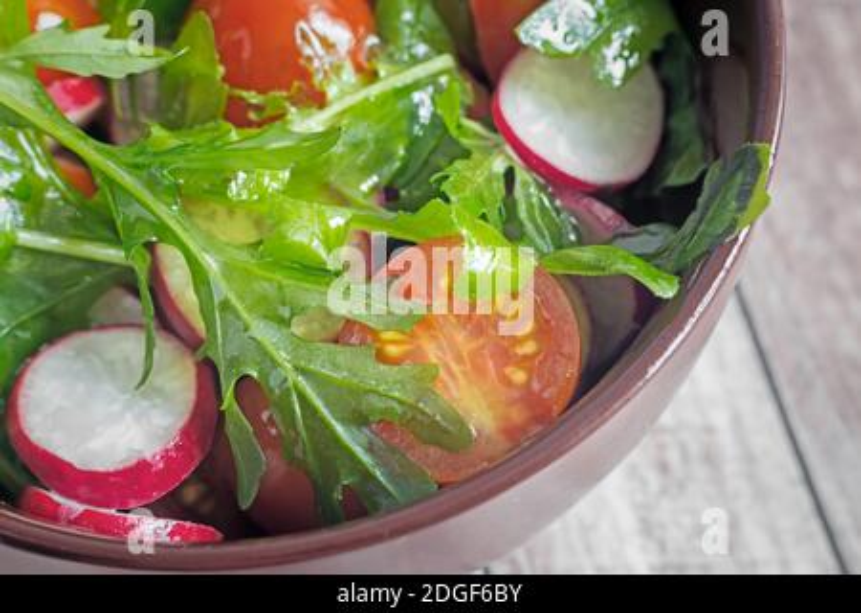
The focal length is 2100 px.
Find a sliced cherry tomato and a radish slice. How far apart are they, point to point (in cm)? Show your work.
Sliced cherry tomato: at (483, 368), depth ≈ 26.2 cm
Radish slice: at (113, 416), depth ≈ 26.4 cm
Gap across the image ≈ 4.7 cm
Depth gap = 26.4 - 26.2 = 0.2 cm
Total distance = sqrt(gap across the image^2 + depth gap^2) = sqrt(4.7^2 + 0.2^2) = 4.7 cm
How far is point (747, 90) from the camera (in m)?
0.270
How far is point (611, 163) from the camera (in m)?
0.283
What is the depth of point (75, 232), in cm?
27.5
